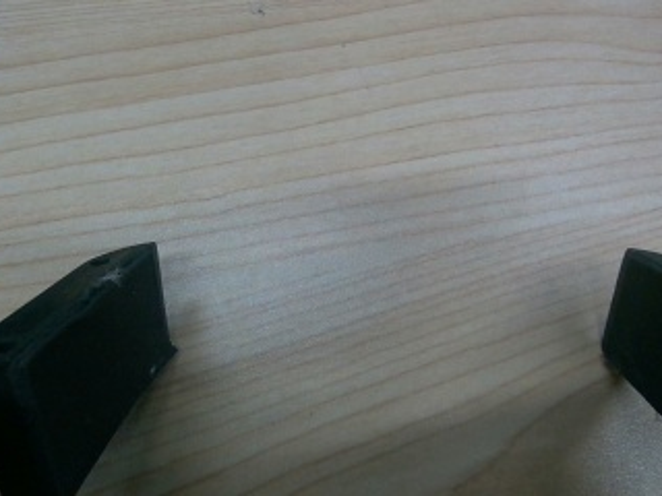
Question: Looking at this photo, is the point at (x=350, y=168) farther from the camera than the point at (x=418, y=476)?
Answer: yes

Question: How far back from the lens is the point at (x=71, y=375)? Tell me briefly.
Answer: 65 mm, roughly.

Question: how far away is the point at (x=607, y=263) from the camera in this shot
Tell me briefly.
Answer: Somewhere near 115 mm.

